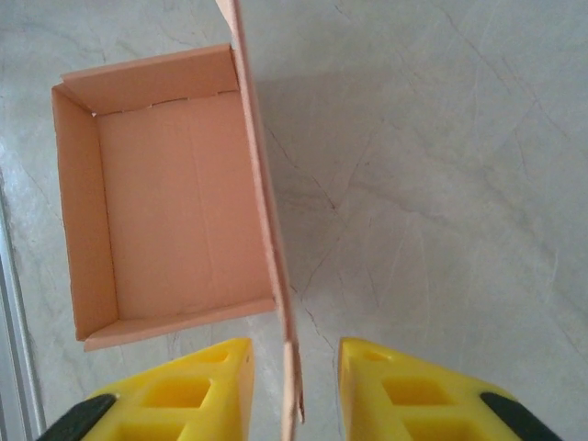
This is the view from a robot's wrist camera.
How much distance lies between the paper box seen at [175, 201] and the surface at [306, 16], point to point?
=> around 15.0 centimeters
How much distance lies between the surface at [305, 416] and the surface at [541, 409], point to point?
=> around 11.9 centimeters
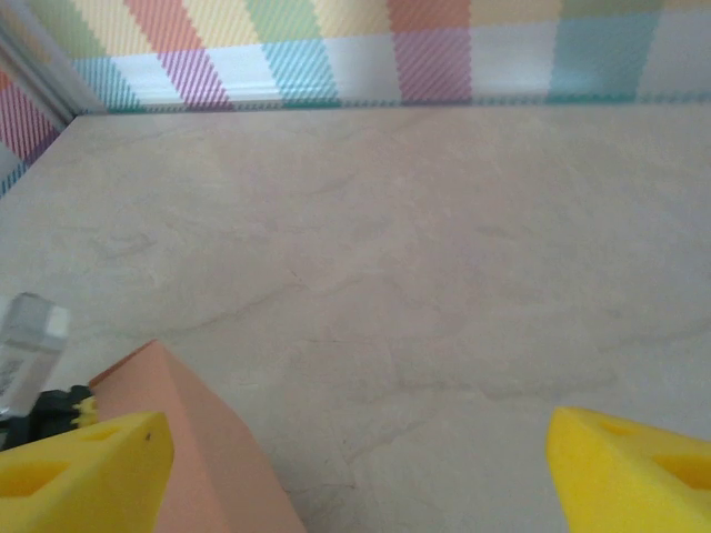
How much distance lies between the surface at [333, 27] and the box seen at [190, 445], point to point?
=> around 48.3 centimeters
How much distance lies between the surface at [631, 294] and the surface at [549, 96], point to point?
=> around 26.9 centimeters
